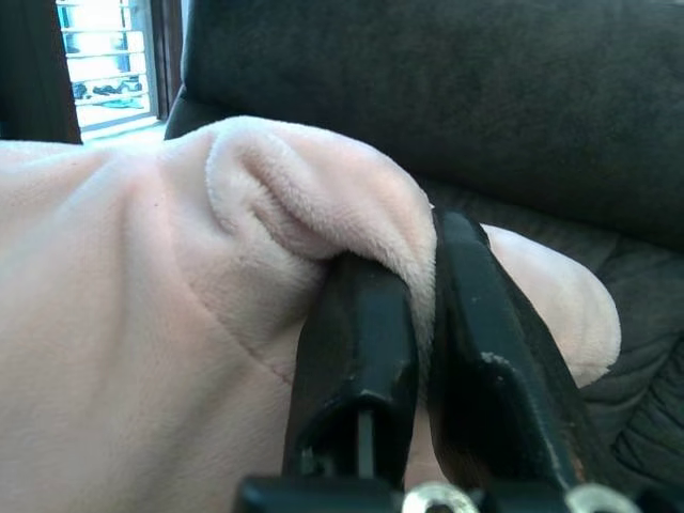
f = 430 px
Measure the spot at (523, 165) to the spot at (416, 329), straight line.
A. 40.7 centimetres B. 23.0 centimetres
A
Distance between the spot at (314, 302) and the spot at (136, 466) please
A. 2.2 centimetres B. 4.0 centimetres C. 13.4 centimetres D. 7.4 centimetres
B
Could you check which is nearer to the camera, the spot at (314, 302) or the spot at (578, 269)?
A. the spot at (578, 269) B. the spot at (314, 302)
B
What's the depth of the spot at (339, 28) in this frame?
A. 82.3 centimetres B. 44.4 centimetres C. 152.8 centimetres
B
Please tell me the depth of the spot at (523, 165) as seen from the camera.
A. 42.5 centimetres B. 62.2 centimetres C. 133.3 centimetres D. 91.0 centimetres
A
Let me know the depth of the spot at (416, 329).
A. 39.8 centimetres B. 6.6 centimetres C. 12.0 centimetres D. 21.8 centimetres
B
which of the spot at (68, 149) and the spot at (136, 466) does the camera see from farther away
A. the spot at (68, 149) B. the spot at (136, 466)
A
